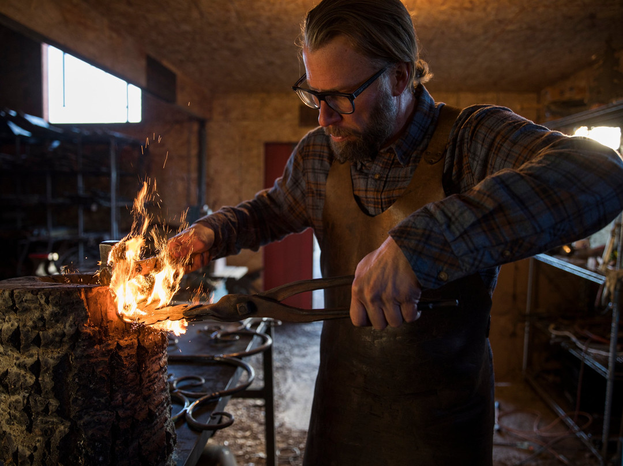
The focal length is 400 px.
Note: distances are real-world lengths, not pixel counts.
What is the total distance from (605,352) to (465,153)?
2990mm

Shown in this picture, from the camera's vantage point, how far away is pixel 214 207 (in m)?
6.12

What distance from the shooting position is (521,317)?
4625 millimetres

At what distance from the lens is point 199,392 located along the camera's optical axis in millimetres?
1559

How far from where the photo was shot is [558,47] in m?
3.84

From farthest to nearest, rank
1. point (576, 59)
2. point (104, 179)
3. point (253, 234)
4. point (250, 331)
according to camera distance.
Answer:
point (104, 179) > point (576, 59) > point (250, 331) > point (253, 234)

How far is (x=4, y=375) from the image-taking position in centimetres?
102

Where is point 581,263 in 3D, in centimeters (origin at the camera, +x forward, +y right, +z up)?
(341, 233, -26)

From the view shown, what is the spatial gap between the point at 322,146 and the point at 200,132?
482 centimetres

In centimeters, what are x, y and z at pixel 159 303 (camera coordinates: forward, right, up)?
(116, -45, -21)

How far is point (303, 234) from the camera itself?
6.30 meters

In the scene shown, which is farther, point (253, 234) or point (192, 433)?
point (253, 234)

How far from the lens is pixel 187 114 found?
5727mm

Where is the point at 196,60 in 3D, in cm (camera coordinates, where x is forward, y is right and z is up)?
(446, -130, 194)

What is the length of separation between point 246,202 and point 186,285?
3.63 metres

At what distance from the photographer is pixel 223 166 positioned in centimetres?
607

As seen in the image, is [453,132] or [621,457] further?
[621,457]

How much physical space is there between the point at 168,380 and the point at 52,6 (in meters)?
2.67

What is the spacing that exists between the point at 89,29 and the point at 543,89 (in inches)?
215

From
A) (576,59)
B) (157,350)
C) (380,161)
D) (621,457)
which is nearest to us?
(157,350)

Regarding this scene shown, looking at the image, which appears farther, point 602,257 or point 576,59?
point 576,59

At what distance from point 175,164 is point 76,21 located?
319 centimetres

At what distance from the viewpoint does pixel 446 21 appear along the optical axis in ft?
11.1
